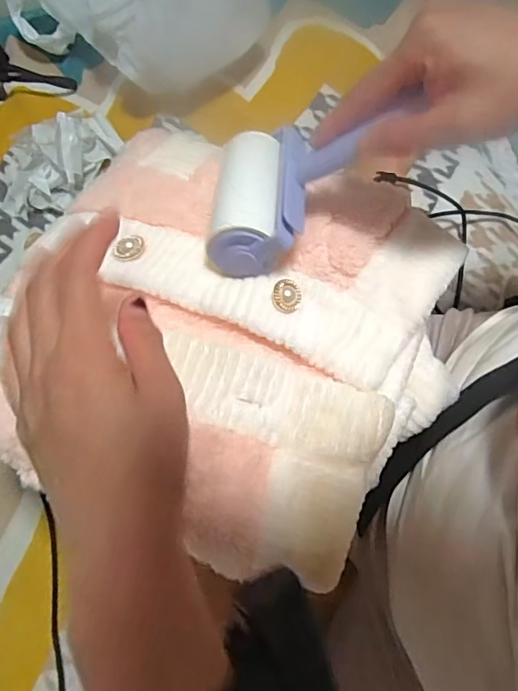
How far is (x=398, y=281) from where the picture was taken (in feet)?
1.098

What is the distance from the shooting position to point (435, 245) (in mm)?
352

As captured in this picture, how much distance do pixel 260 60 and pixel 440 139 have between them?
19.47 inches

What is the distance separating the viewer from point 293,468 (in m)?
0.304

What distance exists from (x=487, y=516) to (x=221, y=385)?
0.175 m

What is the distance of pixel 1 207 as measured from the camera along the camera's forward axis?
0.614 metres

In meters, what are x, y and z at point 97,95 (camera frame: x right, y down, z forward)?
(-0.216, -0.335, 0.655)

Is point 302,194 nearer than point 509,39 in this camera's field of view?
No

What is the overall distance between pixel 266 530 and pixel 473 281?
1.337 ft

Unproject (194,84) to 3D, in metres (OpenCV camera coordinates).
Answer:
(-0.083, -0.334, 0.618)

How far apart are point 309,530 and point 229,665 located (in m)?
0.093

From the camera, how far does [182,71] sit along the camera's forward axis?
59.2 cm

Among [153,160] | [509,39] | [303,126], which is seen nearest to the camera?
[509,39]

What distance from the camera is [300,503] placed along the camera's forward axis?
11.78 inches

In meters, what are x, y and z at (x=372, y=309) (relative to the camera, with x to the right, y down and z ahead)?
(0.076, -0.025, 0.331)

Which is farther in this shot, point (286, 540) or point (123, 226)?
point (123, 226)

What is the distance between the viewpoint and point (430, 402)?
35.7 cm

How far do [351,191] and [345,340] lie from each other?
0.375 feet

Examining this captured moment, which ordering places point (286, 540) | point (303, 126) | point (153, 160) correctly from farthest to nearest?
point (303, 126) > point (153, 160) > point (286, 540)

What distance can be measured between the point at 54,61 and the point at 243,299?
0.548 metres

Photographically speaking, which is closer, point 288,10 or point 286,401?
point 286,401

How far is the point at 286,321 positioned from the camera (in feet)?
1.054

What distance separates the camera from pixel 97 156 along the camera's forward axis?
600 mm
